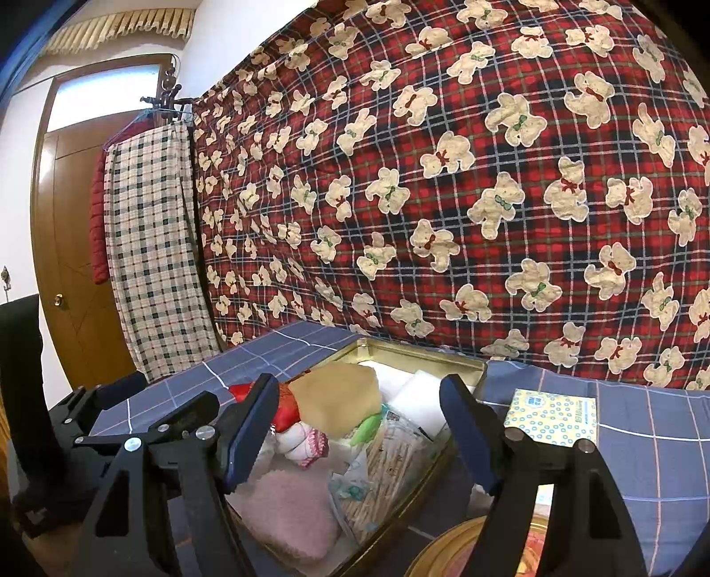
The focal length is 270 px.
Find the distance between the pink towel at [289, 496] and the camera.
~19.4 centimetres.
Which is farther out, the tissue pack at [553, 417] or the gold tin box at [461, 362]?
The gold tin box.
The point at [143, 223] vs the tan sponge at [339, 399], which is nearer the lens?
The tan sponge at [339, 399].
